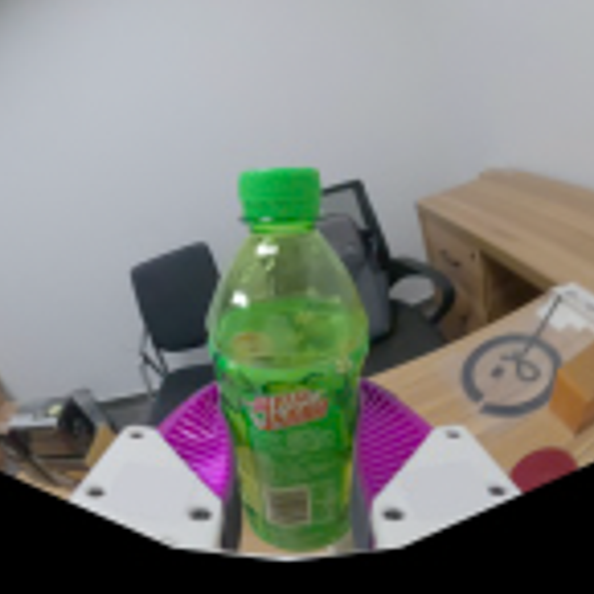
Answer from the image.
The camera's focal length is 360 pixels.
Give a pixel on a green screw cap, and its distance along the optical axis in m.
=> column 280, row 194, 0.095 m
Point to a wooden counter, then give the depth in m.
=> column 550, row 223, 0.707 m
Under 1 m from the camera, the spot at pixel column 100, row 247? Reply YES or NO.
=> NO.
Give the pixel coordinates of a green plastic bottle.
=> column 292, row 366
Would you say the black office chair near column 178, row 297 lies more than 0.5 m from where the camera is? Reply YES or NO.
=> YES.
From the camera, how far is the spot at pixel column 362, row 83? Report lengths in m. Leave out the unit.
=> 1.331
